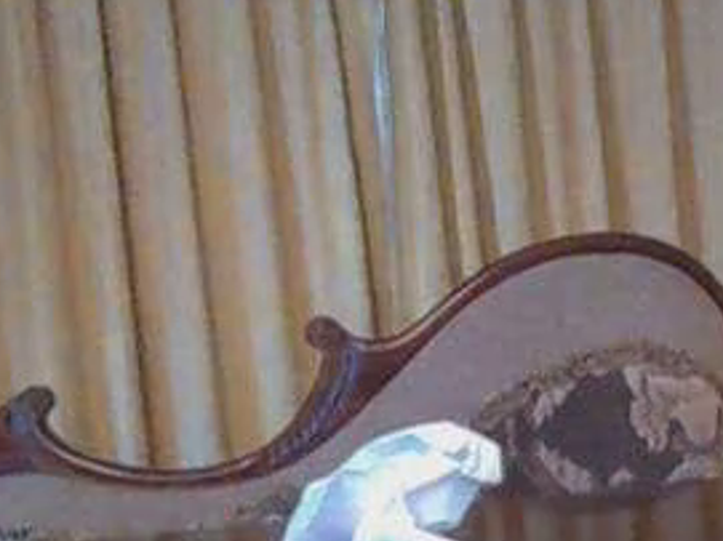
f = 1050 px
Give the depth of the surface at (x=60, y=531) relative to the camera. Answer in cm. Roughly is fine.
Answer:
178
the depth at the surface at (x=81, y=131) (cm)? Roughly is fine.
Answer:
254
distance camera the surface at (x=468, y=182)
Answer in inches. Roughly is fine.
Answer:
99
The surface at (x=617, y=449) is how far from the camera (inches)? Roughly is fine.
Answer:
64
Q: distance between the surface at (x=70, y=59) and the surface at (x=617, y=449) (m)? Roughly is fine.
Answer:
1.61
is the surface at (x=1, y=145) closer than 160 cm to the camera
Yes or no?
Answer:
no
